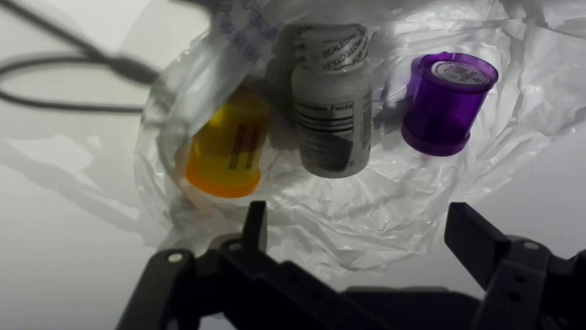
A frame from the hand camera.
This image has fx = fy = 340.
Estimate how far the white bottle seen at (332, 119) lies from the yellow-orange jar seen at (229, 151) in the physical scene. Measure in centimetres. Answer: I get 6.2cm.
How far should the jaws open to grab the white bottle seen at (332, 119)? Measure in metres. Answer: Probably around 0.044m.
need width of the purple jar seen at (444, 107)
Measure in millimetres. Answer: I'd estimate 45mm.
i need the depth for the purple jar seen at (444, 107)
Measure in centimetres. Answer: 19.9cm.
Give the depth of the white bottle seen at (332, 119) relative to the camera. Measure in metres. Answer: Estimated at 0.183m.
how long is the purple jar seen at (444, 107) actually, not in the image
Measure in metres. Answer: 0.065m.
